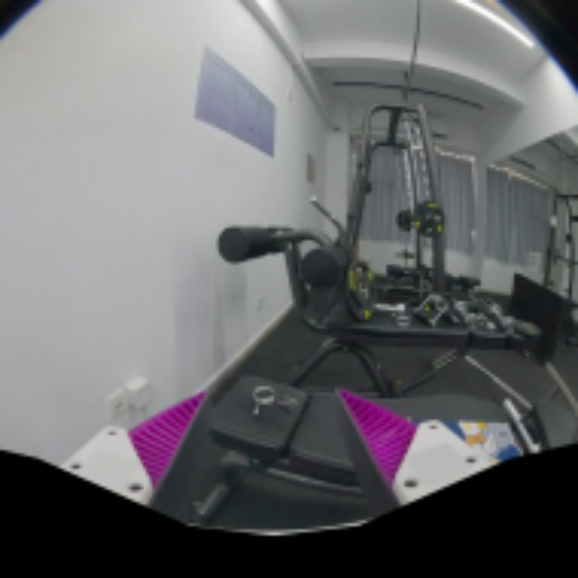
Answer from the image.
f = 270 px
(1) Find the depth of the point at (x=107, y=174).
1. 0.63 meters 2. 1.45 meters 3. 0.95 meters
Solution: 1. 0.63 meters
(2) Calculate the distance from the point at (x=339, y=308) to the point at (x=107, y=174).
1. 1.13 meters 2. 1.63 meters 3. 2.36 meters
Solution: 1. 1.13 meters
(3) I wonder if the point at (x=345, y=177) is further away from the camera than the point at (x=339, y=308).
1. Yes 2. No
Solution: 1. Yes
(4) Which is the more faraway one, the point at (x=439, y=305) or the point at (x=257, y=296)?
1. the point at (x=257, y=296) 2. the point at (x=439, y=305)
Solution: 1. the point at (x=257, y=296)
(5) Which one is deeper in the image, the point at (x=232, y=400) or the point at (x=226, y=387)?
1. the point at (x=226, y=387) 2. the point at (x=232, y=400)
Solution: 1. the point at (x=226, y=387)
(6) Checking: how far is the point at (x=439, y=305) from the point at (x=226, y=387)?
1. 2.46 meters 2. 1.29 meters 3. 9.00 meters 4. 4.70 meters
Solution: 2. 1.29 meters
